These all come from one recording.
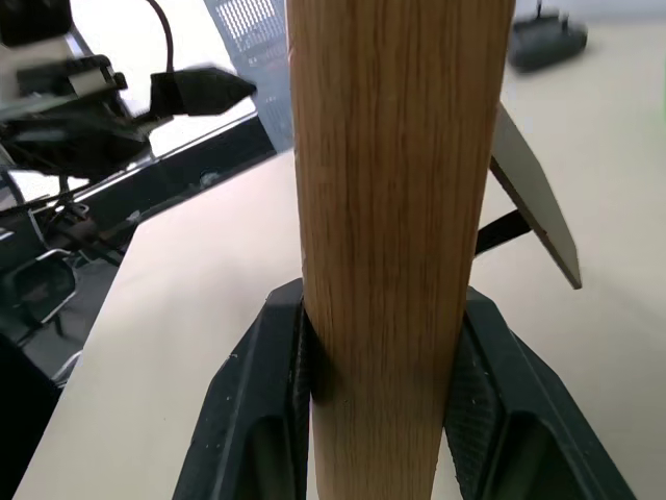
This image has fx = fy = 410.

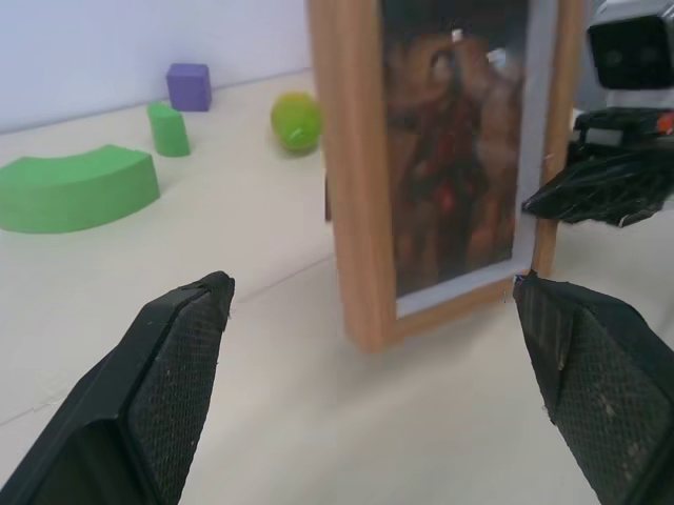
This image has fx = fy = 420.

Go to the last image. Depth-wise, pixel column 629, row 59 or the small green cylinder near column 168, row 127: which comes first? Pixel column 629, row 59, it seems.
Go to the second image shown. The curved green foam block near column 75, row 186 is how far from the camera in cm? It's 36.7 centimetres away.
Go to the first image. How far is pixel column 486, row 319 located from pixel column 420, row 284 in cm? Just about 1.7 centimetres.
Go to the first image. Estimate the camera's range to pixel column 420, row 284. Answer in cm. 6.6 centimetres.
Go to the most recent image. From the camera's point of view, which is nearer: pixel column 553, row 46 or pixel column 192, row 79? The nearer one is pixel column 553, row 46.
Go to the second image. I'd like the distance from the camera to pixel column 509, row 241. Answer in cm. I'd say 21.7 centimetres.
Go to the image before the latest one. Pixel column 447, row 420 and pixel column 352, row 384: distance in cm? Somewhere around 2.3 centimetres.
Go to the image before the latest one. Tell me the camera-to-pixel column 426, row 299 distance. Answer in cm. It's roughly 6.7 centimetres from the lens.
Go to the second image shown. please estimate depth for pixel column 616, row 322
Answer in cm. About 7.0 centimetres.
